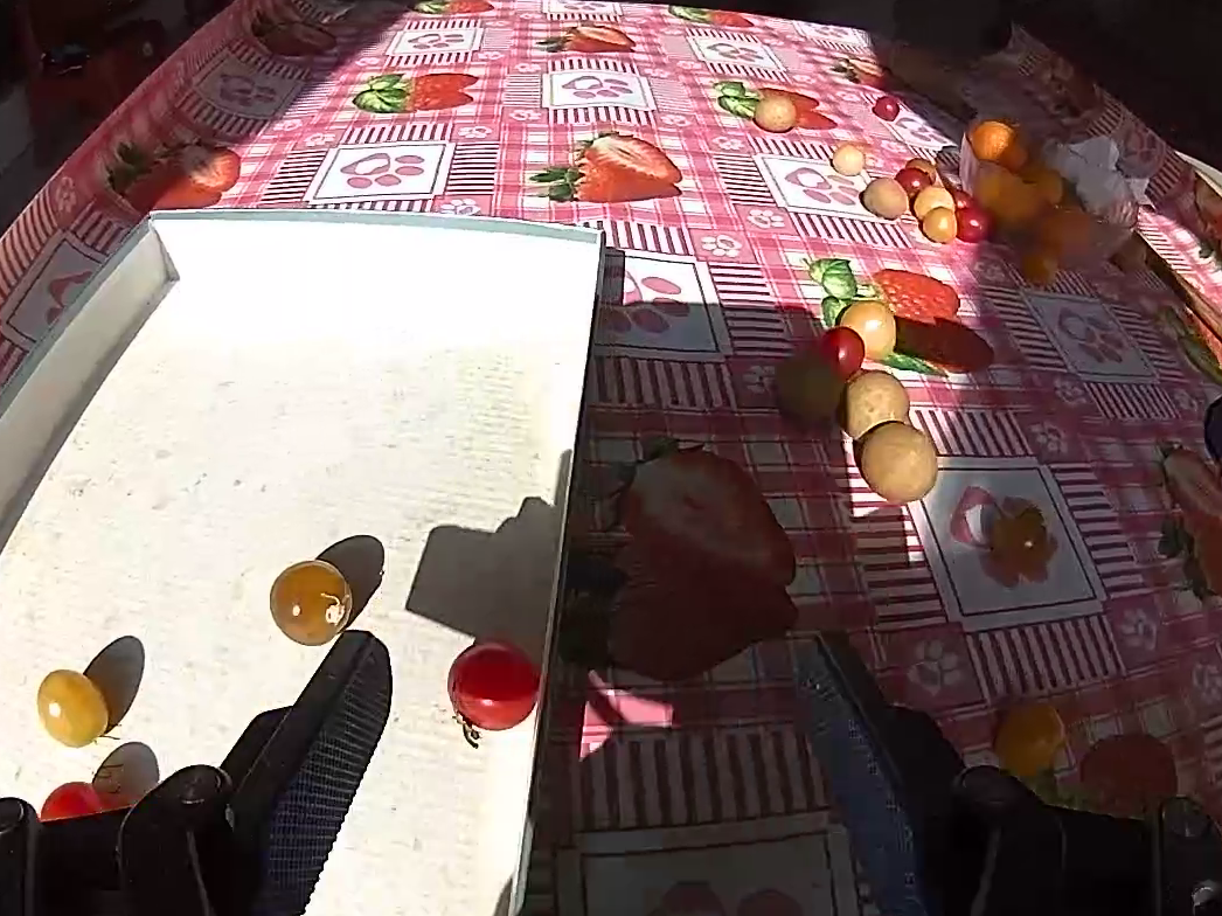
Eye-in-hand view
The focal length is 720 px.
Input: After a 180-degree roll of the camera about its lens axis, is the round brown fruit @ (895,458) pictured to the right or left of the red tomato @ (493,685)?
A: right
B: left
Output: B: left
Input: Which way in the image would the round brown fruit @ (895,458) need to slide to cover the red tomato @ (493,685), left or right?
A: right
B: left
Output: B: left
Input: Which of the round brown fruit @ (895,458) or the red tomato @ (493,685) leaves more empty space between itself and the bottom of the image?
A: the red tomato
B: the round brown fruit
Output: B: the round brown fruit
